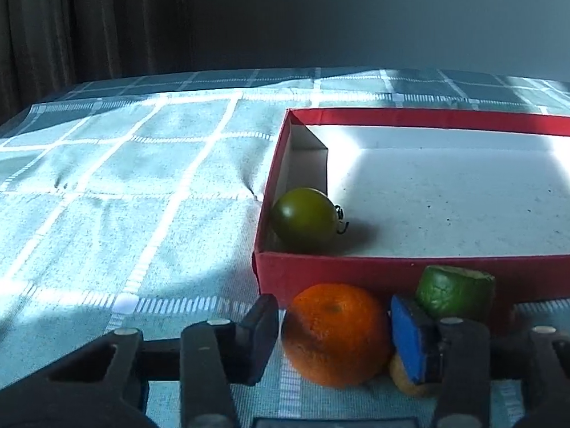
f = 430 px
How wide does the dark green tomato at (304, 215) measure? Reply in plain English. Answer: I'd put it at 3.3 centimeters.
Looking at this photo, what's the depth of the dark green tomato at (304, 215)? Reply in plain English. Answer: Somewhere near 21.8 centimeters.
